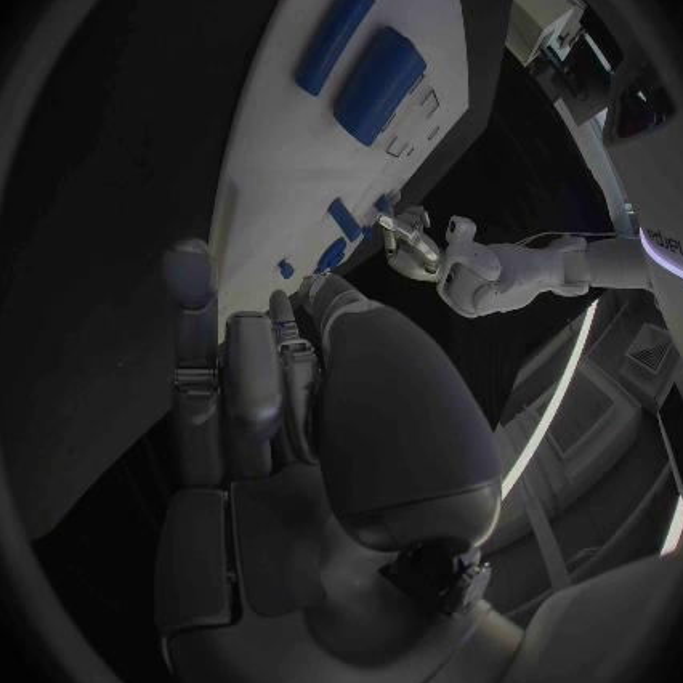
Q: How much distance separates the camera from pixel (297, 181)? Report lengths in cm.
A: 13.5
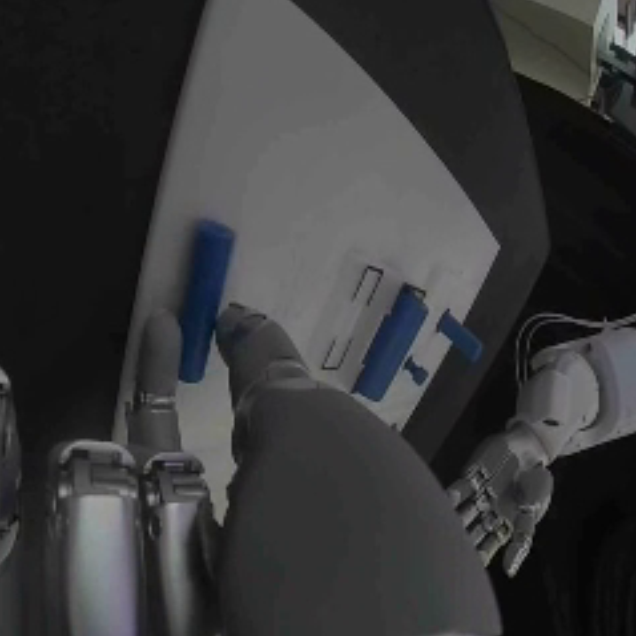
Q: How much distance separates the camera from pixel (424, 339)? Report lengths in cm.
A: 33.5
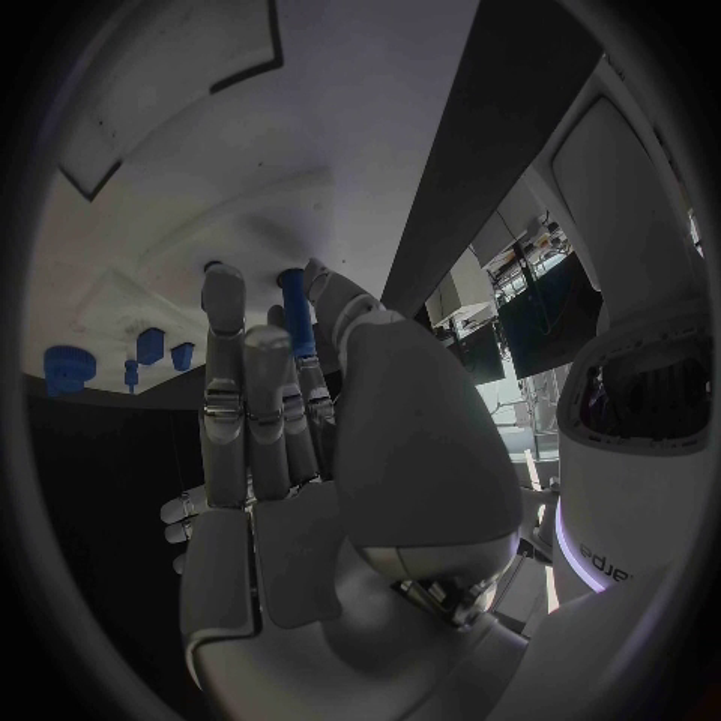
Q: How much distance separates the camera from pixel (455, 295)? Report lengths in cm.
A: 134.5
